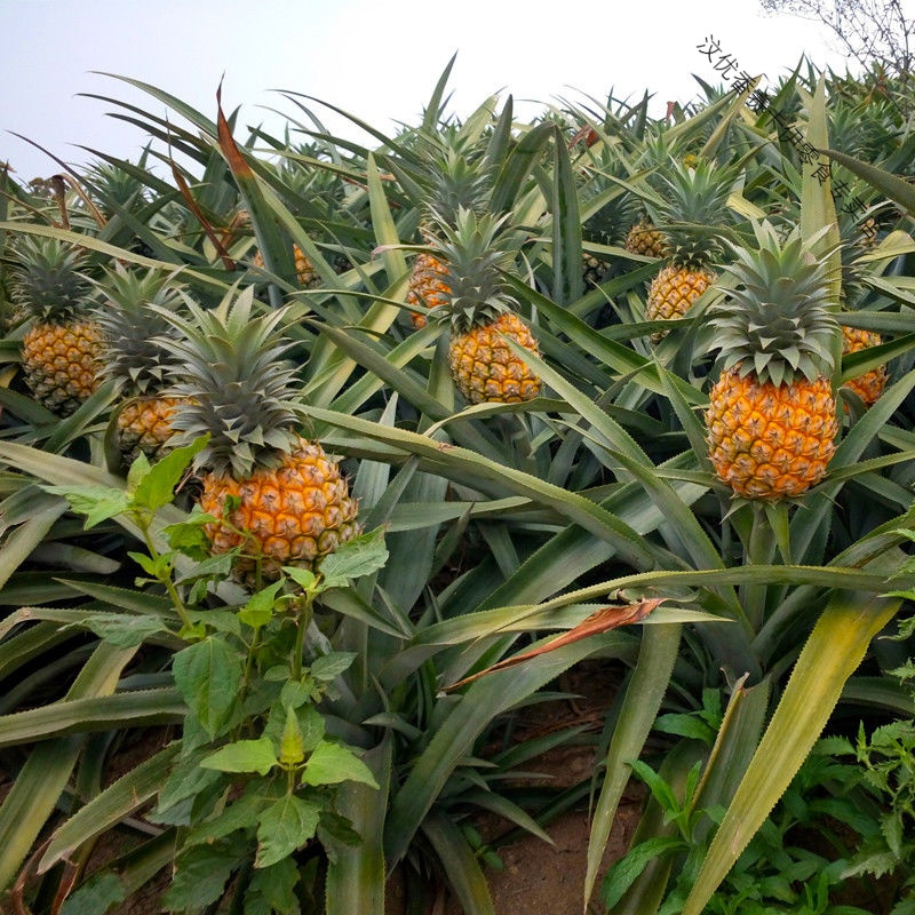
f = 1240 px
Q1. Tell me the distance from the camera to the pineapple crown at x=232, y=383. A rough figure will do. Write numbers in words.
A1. one hundred centimetres

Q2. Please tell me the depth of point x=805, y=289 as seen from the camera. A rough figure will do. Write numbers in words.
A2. one hundred three centimetres

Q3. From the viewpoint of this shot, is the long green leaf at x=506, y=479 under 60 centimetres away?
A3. nope

